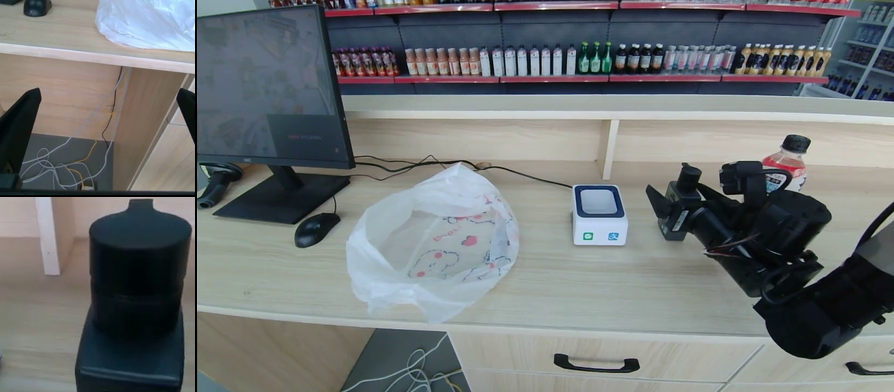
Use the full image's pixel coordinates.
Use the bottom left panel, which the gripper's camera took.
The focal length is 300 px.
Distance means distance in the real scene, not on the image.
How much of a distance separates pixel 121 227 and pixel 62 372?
166 mm

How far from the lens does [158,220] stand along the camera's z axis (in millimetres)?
96

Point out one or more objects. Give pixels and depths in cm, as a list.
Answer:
- round black cap [139,267]: 8.5 cm

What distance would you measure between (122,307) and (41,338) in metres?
0.183

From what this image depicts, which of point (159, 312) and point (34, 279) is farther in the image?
point (34, 279)

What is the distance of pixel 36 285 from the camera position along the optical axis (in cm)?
33.0

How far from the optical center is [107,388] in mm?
92

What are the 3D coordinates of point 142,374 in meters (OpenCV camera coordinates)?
(0.013, 0.024, 0.089)

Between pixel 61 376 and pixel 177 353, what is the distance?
0.152 meters

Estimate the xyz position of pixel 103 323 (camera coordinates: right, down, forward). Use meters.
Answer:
(0.002, 0.010, 0.100)

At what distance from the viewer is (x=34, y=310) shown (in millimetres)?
294

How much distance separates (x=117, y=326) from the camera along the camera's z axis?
0.321 ft

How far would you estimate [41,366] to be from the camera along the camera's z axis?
237 mm

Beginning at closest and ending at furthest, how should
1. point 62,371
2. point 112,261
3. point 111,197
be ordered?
point 112,261
point 62,371
point 111,197

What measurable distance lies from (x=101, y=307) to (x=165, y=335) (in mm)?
24

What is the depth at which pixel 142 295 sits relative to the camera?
0.090 meters

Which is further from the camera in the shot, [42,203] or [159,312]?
[42,203]

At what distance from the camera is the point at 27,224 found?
1.366ft
